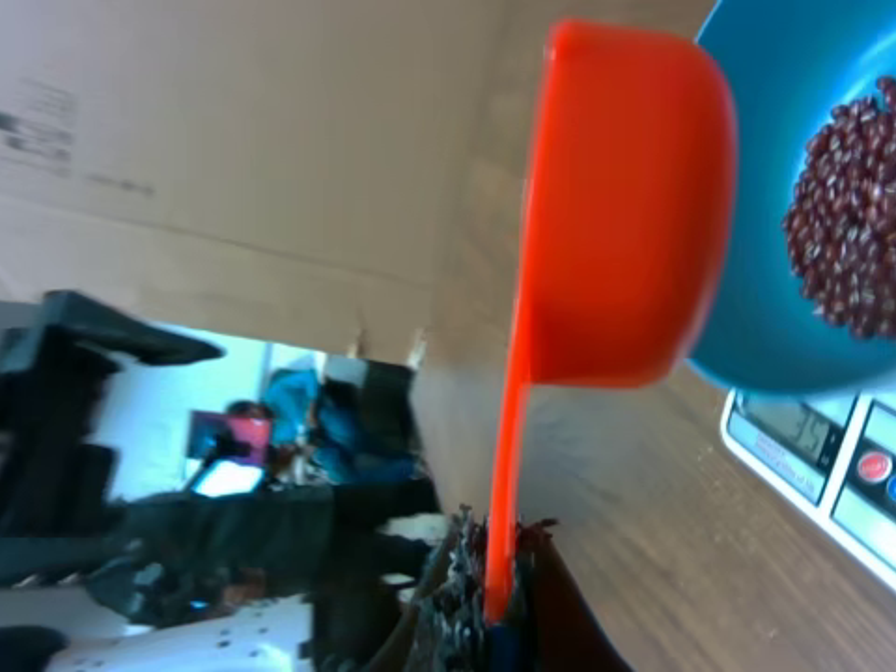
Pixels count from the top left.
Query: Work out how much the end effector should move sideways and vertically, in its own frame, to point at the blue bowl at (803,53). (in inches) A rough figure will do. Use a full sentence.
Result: The sideways and vertical offset from the gripper's axis to the blue bowl at (803,53) is 4 inches to the right and 3 inches up.
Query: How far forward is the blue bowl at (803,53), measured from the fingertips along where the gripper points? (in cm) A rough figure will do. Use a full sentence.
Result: The forward offset of the blue bowl at (803,53) from the gripper's fingertips along the approach axis is 19 centimeters.
